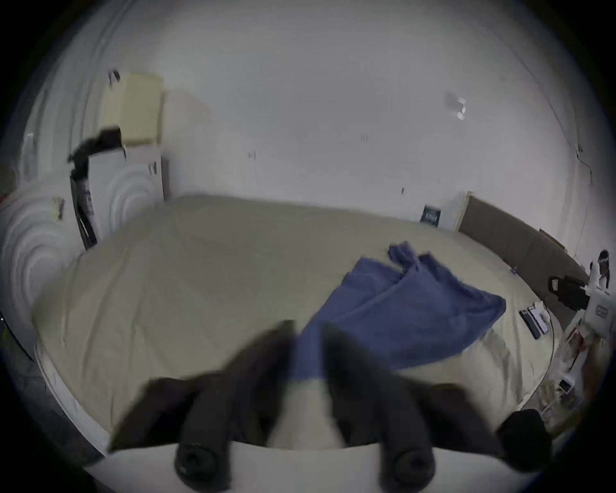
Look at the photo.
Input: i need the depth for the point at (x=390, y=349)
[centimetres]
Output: 26.3
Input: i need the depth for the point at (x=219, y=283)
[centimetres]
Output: 35.4
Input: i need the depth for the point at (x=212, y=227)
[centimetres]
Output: 58.8
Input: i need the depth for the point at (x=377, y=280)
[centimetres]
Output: 41.5
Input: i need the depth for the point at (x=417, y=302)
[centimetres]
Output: 36.4
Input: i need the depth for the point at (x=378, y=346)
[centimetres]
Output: 26.8
